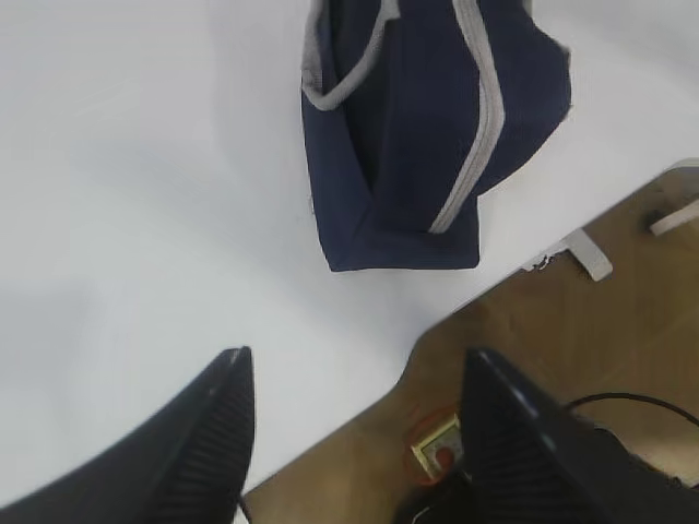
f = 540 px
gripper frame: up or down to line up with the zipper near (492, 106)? Up.
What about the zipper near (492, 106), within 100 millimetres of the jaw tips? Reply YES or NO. NO.
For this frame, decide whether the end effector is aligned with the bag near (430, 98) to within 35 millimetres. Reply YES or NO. NO.
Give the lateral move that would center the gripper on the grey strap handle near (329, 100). Left 19 millimetres.
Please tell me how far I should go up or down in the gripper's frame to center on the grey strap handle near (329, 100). Up 31 millimetres.
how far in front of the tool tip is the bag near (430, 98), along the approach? About 210 millimetres.
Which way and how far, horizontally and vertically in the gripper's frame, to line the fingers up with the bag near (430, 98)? Right 42 millimetres; up 41 millimetres.
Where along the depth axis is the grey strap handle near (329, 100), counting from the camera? About 380 millimetres.
